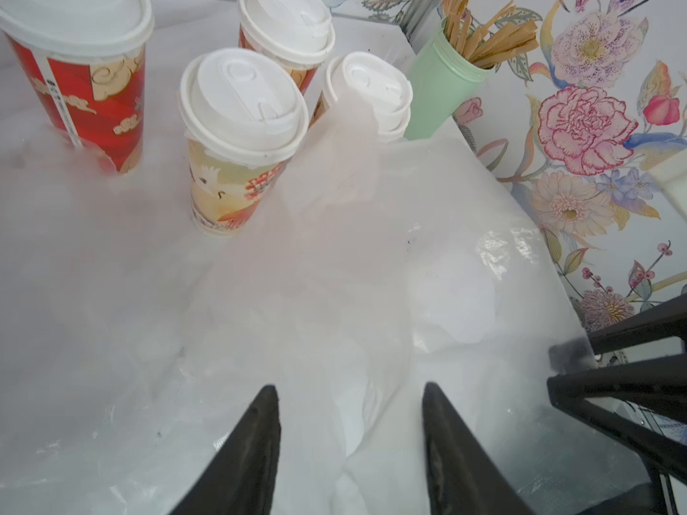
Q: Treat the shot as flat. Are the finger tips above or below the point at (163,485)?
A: above
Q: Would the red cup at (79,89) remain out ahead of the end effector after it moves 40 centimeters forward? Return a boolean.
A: false
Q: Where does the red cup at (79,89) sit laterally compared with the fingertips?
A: 18.9 centimeters to the left
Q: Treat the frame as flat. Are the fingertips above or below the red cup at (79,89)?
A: below
